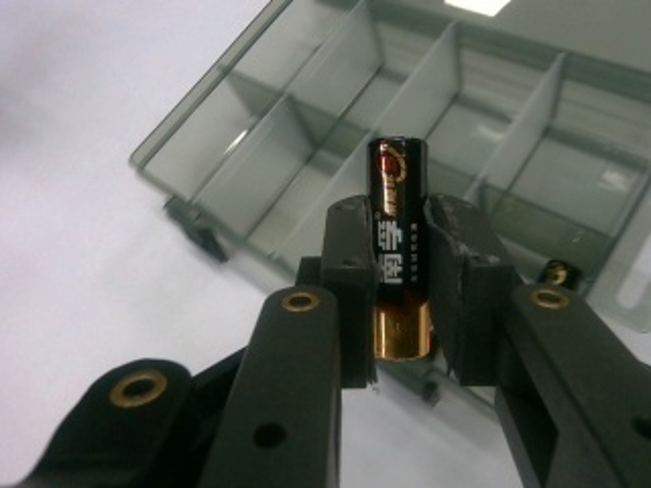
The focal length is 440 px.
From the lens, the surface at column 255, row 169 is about 205 mm away.
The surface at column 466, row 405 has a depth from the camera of 161 mm.
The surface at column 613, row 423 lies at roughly 46 mm from the camera.
